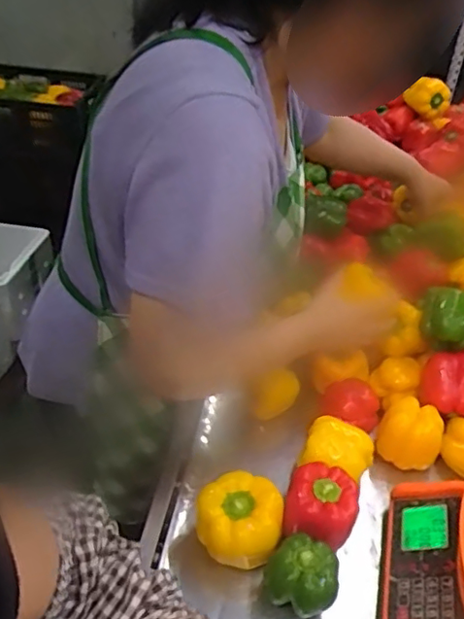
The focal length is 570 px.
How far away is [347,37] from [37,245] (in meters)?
2.049

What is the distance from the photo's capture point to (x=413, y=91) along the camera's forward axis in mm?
1556

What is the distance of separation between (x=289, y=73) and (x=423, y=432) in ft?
1.622

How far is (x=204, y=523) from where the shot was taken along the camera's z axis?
0.658 metres

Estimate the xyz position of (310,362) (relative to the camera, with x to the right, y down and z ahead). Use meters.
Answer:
(0.115, 0.079, 0.845)

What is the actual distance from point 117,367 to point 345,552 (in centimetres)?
40.1

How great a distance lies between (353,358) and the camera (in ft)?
2.819

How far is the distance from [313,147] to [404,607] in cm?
75.2

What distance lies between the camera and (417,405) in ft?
2.566

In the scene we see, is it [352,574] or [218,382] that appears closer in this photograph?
[352,574]

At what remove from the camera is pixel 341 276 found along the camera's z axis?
86.9cm

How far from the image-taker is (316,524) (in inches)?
25.91

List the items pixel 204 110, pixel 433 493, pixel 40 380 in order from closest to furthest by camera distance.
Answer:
pixel 204 110
pixel 433 493
pixel 40 380

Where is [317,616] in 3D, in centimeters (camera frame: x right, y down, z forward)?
(9.7, 34.6, 63.4)

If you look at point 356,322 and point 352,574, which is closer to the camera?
point 352,574

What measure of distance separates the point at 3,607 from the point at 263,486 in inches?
17.28

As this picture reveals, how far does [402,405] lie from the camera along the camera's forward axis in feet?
2.579

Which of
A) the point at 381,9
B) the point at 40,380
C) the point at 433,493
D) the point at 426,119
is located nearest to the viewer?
the point at 381,9

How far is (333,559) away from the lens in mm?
626

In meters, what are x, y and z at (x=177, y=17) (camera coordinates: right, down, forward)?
(-0.061, -0.324, 0.648)

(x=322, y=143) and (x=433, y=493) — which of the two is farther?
(x=322, y=143)

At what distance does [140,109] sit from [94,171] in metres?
0.112

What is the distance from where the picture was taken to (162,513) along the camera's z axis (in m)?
0.714
